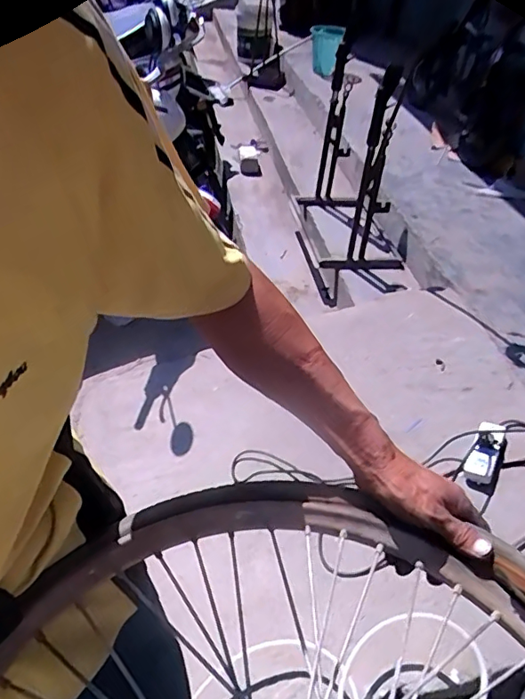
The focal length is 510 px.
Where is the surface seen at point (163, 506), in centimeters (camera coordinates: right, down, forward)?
(-9.6, 15.2, 49.6)

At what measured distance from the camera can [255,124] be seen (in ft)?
8.94

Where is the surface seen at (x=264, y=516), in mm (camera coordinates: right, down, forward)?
(2, 167, 512)

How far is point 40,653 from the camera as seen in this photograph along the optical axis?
433mm

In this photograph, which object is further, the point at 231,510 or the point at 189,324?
the point at 189,324

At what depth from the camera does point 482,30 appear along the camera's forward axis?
1.98 m

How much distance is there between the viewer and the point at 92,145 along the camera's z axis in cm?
27.4

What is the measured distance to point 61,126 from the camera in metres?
0.25

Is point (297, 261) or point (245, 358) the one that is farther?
point (297, 261)

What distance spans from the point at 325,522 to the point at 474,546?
140mm

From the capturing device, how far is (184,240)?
38.2 centimetres

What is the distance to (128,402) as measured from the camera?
5.260 ft

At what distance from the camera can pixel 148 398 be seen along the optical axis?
158.8 centimetres

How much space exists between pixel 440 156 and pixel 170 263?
6.301 feet

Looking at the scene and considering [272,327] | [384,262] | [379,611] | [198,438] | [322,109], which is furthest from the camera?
[322,109]

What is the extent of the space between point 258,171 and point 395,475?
216.0cm

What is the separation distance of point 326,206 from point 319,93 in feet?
2.86

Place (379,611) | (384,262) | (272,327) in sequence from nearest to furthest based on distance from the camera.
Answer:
(272,327)
(379,611)
(384,262)

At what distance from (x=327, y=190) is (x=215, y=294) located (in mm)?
1719

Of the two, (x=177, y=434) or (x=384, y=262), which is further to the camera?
(x=384, y=262)

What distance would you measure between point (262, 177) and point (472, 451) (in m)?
1.67

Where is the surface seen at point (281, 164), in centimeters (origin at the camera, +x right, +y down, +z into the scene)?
(8.8, -85.5, 236.5)

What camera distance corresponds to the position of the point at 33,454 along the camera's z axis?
13.57 inches
